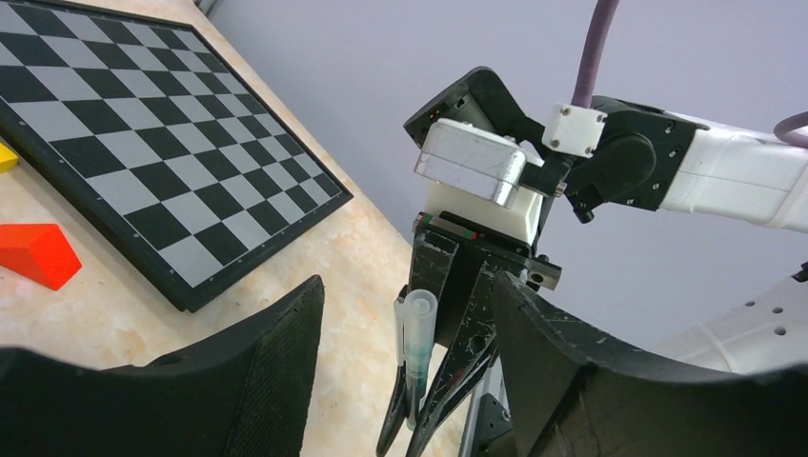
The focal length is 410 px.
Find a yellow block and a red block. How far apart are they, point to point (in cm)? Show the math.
Yellow block: pixel (7, 167), depth: about 27.2 cm
Red block: pixel (37, 254), depth: about 23.9 cm
Offset across the image: about 7.5 cm
Depth offset = 27.2 - 23.9 = 3.3 cm
Distance = sqrt(offset across the image^2 + depth offset^2) = sqrt(7.5^2 + 3.3^2) = 8.2 cm
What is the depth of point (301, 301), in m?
0.12
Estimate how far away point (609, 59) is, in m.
0.58
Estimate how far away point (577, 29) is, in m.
0.58
